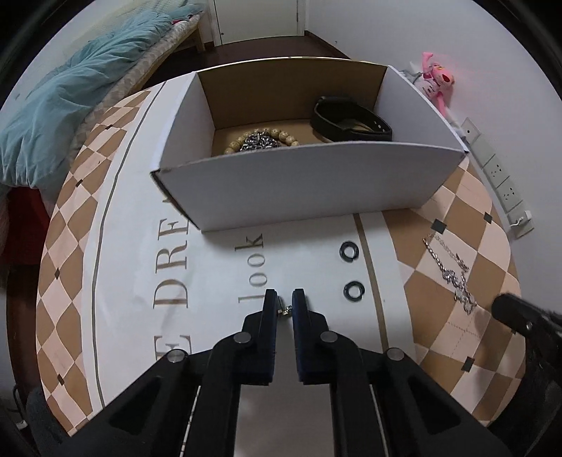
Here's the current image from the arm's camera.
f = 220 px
Range to the spot at pixel [380, 128]? Give it in cm. Format: JSON Answer: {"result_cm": 17.6}
How far off is the table @ [439, 334] from whoever took this picture? Give it in cm. Format: JSON Answer: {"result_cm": 11.4}
Between the spot at pixel [209, 165] and the spot at pixel [411, 352], what's closest to the camera? Format: JSON Answer: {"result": "spot at pixel [209, 165]"}
Which object has the greater depth, the spot at pixel [316, 421] or the spot at pixel [335, 218]? Format: JSON Answer: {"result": "spot at pixel [335, 218]"}
